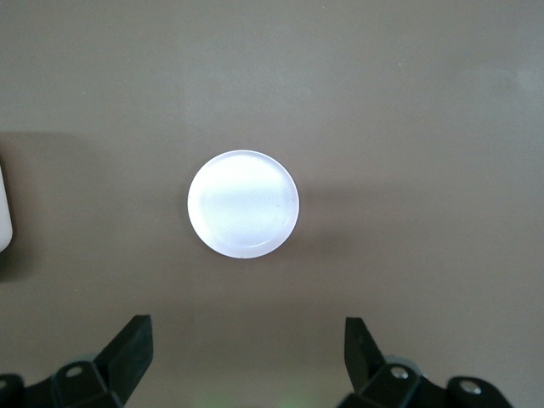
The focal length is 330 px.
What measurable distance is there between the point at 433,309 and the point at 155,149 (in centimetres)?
58.1

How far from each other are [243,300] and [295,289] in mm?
97

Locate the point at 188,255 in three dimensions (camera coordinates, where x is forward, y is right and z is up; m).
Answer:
(0.582, -0.152, -0.088)

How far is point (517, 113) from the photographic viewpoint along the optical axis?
0.545 metres

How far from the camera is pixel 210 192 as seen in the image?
0.557 meters

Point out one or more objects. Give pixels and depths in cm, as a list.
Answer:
- empty pink plate [244, 205]: 56.3 cm

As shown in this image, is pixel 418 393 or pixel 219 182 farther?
pixel 219 182

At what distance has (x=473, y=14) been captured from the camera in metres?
0.512

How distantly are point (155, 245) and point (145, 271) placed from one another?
5.4cm

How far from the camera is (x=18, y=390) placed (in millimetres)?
97

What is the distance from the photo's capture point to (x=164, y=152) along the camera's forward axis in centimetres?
54.5

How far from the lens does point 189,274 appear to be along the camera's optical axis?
589mm

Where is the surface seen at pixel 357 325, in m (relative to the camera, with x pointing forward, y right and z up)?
(0.139, 0.035, -0.051)

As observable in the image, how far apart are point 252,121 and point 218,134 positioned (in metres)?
0.058

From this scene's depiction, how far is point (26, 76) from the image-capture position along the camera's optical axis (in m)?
0.513

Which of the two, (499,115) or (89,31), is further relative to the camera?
(499,115)

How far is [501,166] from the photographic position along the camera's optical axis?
0.563 m

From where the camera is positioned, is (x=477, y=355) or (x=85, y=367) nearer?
(x=85, y=367)
